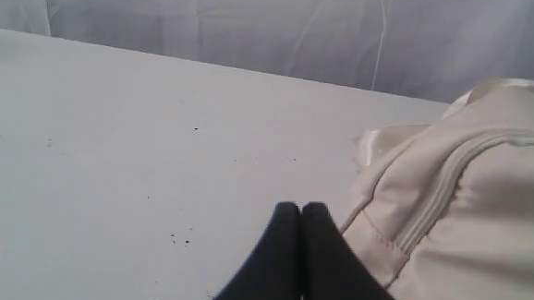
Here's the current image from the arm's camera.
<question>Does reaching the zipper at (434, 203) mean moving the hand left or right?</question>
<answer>right</answer>
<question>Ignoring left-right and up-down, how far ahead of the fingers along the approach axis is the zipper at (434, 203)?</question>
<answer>about 15.4 cm</answer>
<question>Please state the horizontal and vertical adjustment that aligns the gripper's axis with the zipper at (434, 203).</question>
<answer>8.9 cm right and 8.5 cm down</answer>
